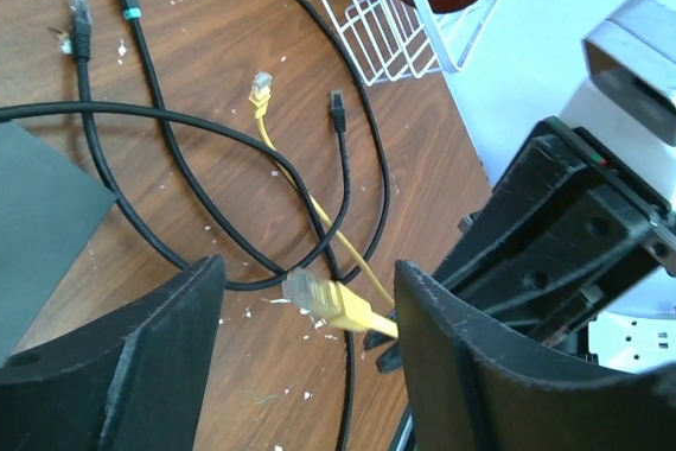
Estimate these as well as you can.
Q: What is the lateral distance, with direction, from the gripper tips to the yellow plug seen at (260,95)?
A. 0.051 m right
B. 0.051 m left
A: B. 0.051 m left
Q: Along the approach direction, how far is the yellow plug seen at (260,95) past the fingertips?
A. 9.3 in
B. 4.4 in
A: A. 9.3 in
